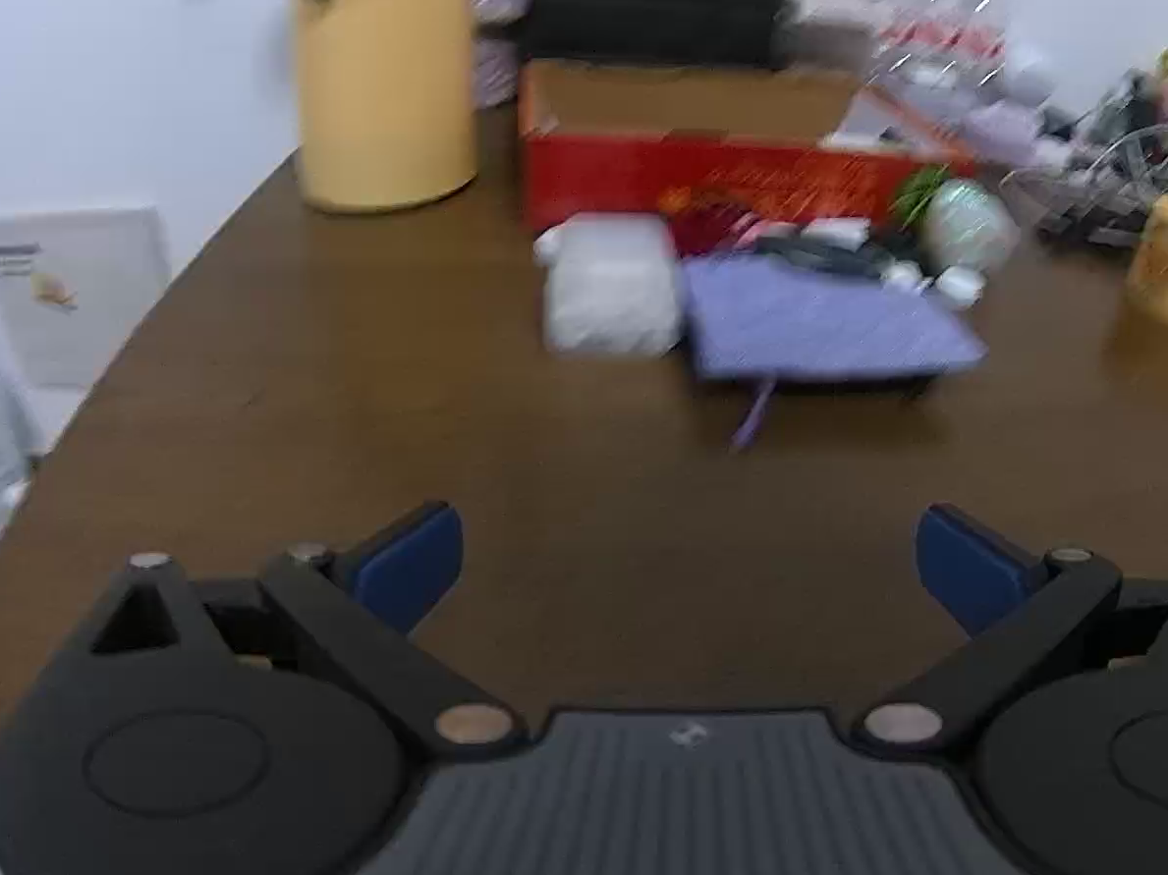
Q1. Which way, right or left in the camera's view, would the purple notebook move if kicked on the side turned away from the white packet @ (608, 281)?
A1. left

Q2. Would a hand coming straight in from the right edge of the frame pass the purple notebook's horizontal position before reaching the white packet @ (608, 281)'s?
A2. yes

